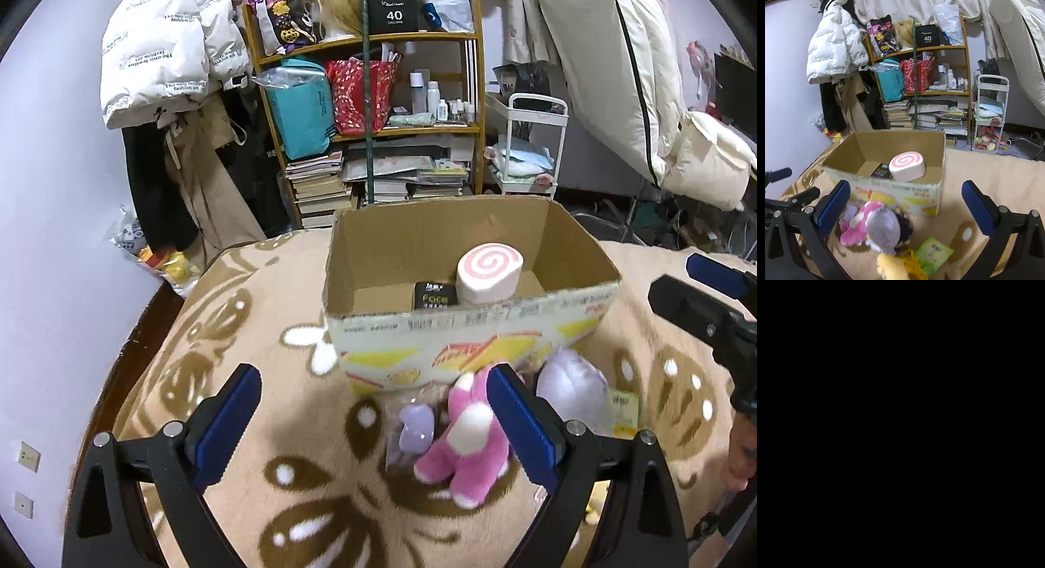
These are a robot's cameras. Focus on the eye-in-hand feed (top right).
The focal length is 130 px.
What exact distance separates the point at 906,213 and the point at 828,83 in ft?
3.383

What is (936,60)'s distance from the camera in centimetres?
87.7

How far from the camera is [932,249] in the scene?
0.514 ft

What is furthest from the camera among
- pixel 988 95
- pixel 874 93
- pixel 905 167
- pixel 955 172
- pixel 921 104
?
pixel 874 93

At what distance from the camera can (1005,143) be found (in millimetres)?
891

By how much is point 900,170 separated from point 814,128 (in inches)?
45.45

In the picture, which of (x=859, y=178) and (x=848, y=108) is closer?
(x=859, y=178)

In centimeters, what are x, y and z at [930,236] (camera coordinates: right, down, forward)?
(4.8, 18.0, 19.8)

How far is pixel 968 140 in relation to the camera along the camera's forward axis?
0.969 metres

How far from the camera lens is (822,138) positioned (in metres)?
1.146

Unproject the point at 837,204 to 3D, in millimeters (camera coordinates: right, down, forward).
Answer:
(-48, 45, 77)

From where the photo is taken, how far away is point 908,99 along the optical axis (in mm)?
1016

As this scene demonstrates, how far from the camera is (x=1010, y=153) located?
798mm

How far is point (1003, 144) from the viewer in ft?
2.885

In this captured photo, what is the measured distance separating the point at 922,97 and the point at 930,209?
867mm

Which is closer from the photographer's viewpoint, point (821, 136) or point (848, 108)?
point (848, 108)

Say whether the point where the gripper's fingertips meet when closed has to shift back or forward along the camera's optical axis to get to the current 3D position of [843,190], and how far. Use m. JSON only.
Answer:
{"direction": "back", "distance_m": 0.039}

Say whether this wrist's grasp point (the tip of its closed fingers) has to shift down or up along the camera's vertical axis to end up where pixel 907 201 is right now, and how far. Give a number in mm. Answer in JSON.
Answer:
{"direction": "down", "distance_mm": 68}

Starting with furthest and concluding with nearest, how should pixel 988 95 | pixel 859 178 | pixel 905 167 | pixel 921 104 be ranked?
pixel 921 104 → pixel 988 95 → pixel 905 167 → pixel 859 178

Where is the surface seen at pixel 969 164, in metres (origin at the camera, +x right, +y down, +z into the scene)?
(0.175, 0.066, 0.326)

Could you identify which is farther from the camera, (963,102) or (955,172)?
(963,102)

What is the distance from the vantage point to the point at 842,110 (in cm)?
101.3

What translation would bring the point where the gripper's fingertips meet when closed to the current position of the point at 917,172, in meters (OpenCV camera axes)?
(0.026, 0.036, 0.170)

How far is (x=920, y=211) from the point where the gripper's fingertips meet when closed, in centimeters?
13.8

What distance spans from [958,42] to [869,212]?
0.931 metres

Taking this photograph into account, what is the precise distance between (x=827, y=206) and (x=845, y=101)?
1074 millimetres

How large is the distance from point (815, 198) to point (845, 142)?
19.5 cm
